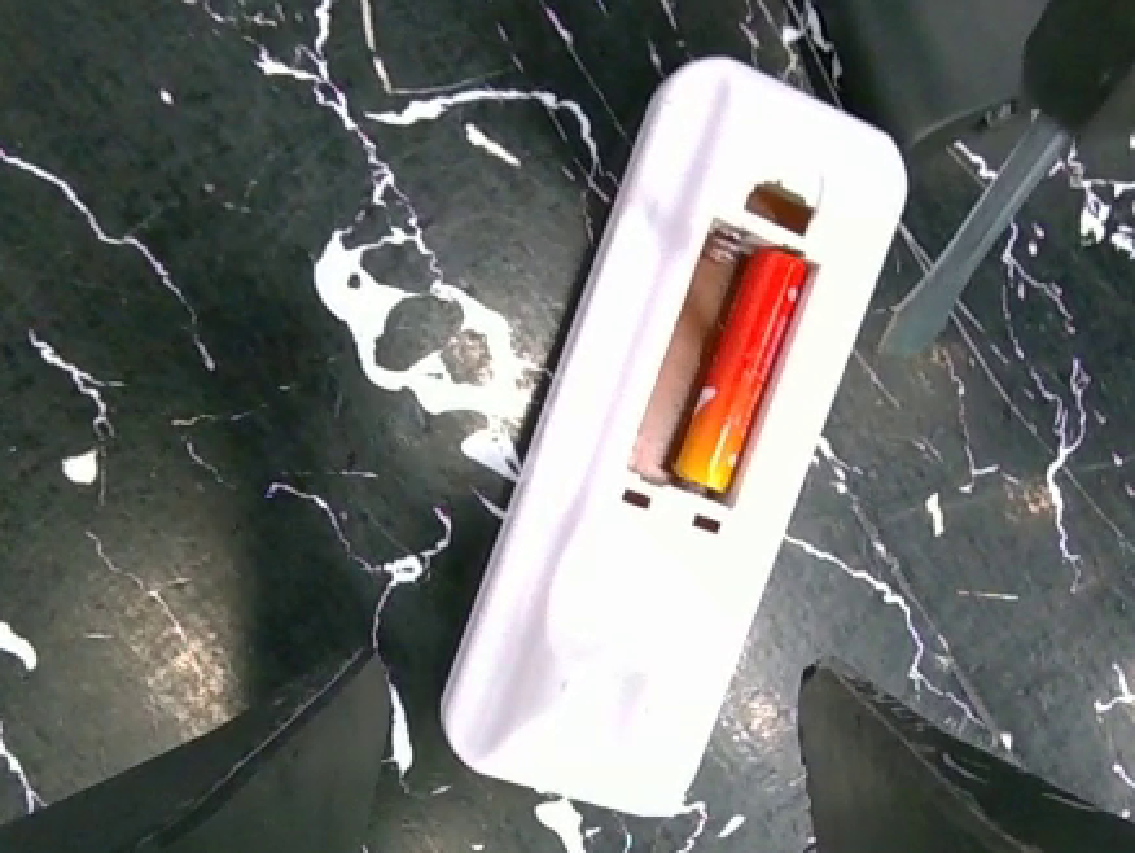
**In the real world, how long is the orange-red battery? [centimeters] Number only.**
4.4

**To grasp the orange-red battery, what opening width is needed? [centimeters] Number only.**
1.1

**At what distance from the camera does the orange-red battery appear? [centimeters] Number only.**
17.6

